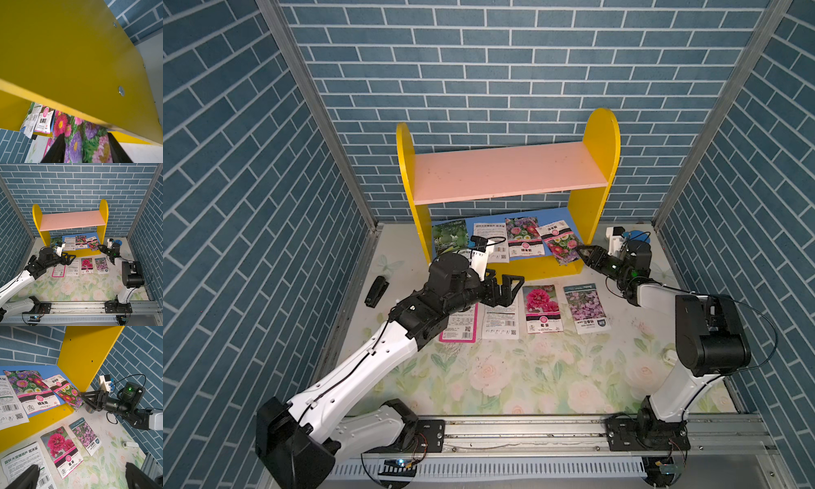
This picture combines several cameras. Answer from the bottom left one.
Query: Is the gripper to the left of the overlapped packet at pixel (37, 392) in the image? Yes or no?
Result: No
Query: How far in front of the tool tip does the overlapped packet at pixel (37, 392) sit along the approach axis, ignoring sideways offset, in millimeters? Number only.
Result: 236
